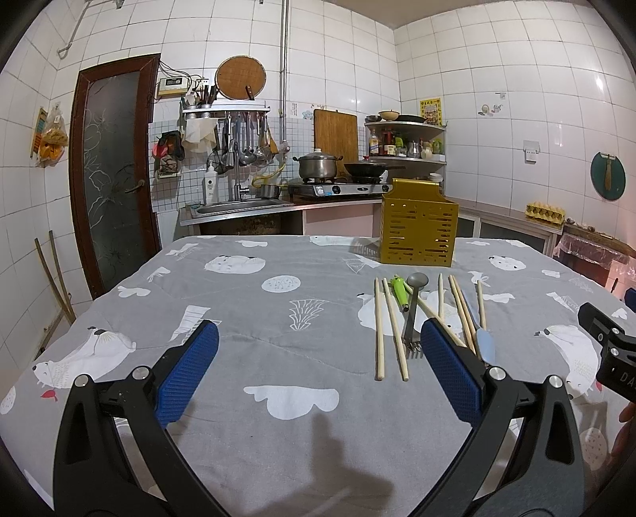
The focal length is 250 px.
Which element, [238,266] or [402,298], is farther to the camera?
[238,266]

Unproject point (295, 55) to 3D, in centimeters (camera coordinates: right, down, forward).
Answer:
(-18.1, -157.0, 147.5)

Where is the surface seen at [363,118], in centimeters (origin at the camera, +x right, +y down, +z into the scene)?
(40.8, -122.1, 196.4)

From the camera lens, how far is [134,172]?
3.930 feet

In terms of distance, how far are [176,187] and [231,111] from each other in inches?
24.05

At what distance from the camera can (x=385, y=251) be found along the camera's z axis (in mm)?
472

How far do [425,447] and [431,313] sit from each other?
0.191 metres

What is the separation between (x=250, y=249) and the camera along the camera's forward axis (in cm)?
54.5

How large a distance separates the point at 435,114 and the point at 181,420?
8.381 ft

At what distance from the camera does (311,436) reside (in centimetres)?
14.4

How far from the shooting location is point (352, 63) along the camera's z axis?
5.720 feet

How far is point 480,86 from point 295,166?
1.770 metres

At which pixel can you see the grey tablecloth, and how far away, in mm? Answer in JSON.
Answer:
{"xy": [238, 302], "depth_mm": 328}

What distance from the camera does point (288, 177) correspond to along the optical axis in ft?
5.748

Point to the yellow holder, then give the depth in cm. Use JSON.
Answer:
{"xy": [417, 229], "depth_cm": 44.4}

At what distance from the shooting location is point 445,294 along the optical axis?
34.4 cm

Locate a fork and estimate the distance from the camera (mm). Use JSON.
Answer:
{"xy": [412, 318], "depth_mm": 284}

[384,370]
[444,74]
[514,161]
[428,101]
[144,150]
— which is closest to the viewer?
[384,370]

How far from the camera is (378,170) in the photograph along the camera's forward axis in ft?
5.382

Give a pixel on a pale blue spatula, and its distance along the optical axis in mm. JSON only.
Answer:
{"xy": [486, 346], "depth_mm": 216}
